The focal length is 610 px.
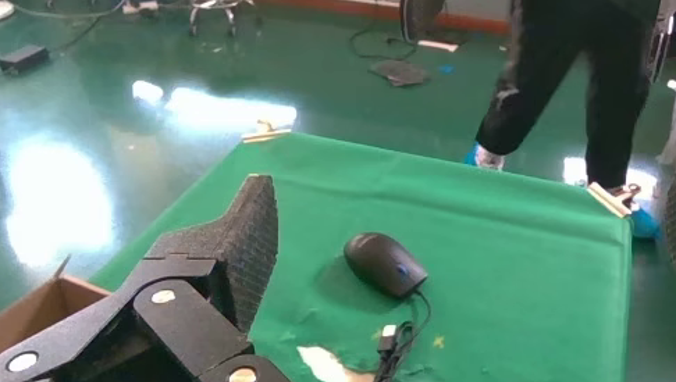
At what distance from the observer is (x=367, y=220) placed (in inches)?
32.32

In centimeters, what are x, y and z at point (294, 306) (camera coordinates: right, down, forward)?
(-4.6, 13.1, 71.6)

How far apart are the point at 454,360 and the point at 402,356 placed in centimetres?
5.4

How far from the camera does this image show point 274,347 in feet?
2.20

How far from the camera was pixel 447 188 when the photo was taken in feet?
2.83

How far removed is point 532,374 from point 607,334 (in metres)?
0.10

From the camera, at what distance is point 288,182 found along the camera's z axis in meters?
0.90

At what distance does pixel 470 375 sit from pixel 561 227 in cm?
26.9

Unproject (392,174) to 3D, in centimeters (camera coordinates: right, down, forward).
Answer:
(8.4, -2.5, 90.0)

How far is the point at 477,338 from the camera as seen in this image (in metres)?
0.65

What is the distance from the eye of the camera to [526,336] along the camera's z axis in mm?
647

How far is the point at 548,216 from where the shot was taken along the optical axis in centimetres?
79.7

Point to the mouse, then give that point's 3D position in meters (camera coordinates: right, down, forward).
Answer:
(384, 261), at (0.057, 0.083, 0.714)

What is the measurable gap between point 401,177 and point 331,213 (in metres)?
0.12

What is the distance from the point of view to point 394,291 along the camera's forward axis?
0.70 meters
